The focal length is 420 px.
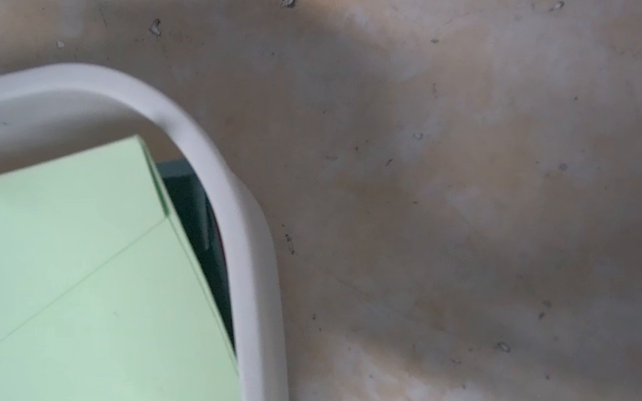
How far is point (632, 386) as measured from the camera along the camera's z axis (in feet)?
0.459

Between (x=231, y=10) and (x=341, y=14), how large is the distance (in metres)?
0.041

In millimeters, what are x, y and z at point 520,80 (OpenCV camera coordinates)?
(61, -34, 151)

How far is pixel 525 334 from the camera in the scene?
144 mm

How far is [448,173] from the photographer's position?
0.493ft

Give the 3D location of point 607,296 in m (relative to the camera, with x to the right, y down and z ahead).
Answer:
(0.085, 0.028, 0.143)

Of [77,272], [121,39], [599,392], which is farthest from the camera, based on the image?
[121,39]

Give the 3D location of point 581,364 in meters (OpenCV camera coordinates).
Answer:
(0.078, 0.048, 0.142)

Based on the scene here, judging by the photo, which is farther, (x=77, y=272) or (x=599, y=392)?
(x=599, y=392)

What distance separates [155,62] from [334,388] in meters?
0.135

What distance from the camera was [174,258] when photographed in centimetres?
11.1

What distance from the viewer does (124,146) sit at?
10.0 centimetres

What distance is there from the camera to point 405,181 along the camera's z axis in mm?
151

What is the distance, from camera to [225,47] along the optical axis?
162 millimetres

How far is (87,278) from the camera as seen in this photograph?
0.113 meters

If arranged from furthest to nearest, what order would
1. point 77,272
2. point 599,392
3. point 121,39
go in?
1. point 121,39
2. point 599,392
3. point 77,272

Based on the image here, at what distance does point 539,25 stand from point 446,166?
4.8cm

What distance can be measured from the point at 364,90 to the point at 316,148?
0.96 inches

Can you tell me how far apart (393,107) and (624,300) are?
0.089 metres

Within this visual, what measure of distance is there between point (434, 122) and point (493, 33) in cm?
3.1

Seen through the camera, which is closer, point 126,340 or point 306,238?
point 126,340

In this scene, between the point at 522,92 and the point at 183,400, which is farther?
the point at 522,92

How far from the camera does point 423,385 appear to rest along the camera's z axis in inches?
5.70
